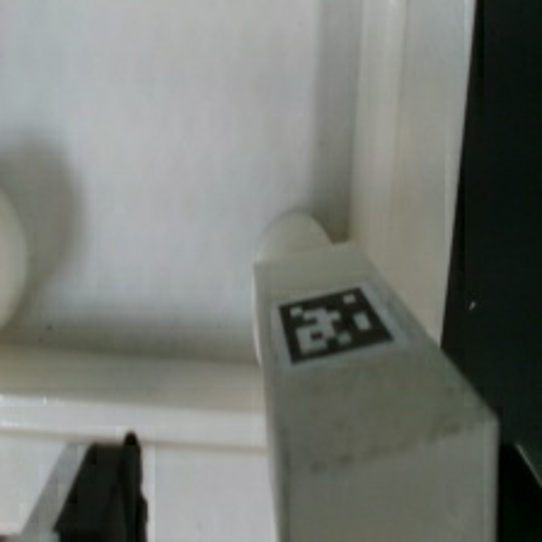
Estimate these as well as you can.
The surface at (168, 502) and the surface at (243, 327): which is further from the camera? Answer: the surface at (243, 327)
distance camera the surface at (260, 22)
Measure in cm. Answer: 13.5cm
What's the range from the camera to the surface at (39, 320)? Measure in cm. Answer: 14.3cm
